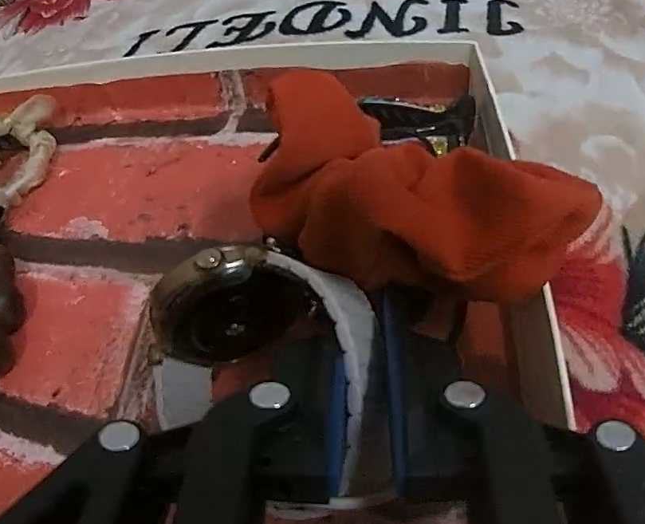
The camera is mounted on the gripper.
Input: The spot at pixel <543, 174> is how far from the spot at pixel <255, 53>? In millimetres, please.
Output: It comes to 163 mm.
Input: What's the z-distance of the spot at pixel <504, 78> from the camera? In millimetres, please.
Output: Its depth is about 233 mm.
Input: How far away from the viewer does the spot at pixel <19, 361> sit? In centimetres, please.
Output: The spot at pixel <19, 361> sits about 15.7 cm away.
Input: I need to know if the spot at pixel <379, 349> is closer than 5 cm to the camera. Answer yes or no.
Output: no
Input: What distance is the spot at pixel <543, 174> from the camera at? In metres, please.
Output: About 0.104 m from the camera.
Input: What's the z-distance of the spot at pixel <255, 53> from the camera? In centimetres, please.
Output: Depth: 21.9 cm.
